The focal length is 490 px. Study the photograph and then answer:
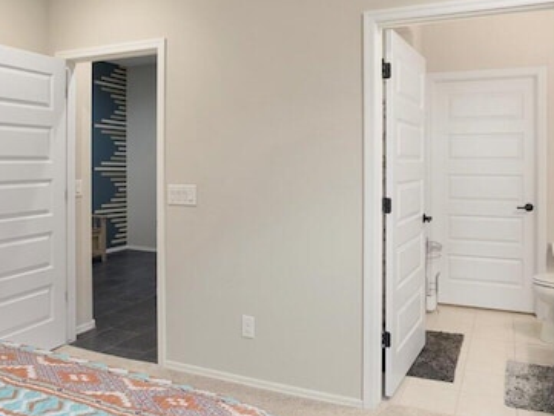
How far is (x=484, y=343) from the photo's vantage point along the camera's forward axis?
11.9 ft

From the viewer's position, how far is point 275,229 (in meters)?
2.89

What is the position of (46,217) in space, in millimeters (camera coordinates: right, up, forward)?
(-1574, -53, 3492)

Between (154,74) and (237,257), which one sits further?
(154,74)

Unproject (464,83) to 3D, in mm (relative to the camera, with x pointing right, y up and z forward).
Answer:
(1719, 1142, 4330)

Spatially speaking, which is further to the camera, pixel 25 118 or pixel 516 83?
pixel 516 83

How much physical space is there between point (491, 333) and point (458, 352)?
538 mm

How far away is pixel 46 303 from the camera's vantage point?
140 inches

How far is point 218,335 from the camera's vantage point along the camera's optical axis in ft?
10.2

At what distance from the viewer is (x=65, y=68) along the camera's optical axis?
3.53 m

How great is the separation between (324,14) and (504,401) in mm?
2364

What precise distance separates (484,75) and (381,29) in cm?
210

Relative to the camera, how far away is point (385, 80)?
8.62 ft

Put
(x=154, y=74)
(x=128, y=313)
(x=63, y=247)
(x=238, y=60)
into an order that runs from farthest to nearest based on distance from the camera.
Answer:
1. (x=154, y=74)
2. (x=128, y=313)
3. (x=63, y=247)
4. (x=238, y=60)

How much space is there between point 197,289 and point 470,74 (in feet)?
9.95

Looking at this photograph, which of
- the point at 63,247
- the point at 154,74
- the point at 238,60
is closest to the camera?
the point at 238,60

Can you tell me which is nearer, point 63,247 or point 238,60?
point 238,60

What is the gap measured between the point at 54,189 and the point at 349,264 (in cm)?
216

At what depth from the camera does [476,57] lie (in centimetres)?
424

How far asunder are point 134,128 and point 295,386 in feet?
19.2

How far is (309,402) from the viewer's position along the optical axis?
110 inches

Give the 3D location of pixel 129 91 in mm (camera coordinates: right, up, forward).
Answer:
(-2296, 1846, 7752)

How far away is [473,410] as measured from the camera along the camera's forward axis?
8.66ft
